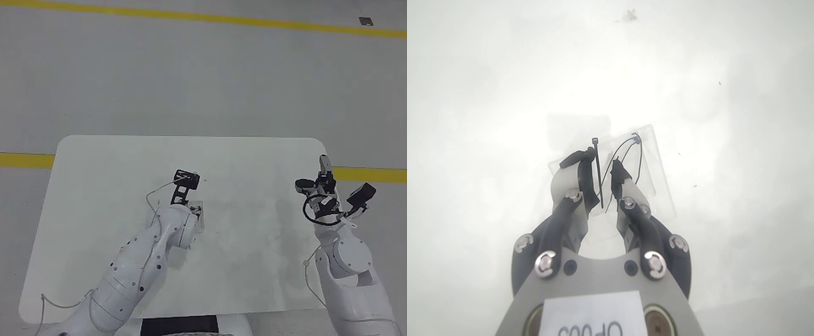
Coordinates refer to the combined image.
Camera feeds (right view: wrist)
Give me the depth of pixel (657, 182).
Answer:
Maybe 0.171 m.
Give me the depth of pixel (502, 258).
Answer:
Maybe 0.197 m.
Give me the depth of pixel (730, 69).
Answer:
Maybe 0.140 m.
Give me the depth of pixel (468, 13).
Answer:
Maybe 0.125 m.
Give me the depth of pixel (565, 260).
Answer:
Maybe 0.062 m.
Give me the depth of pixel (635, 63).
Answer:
Maybe 0.137 m.
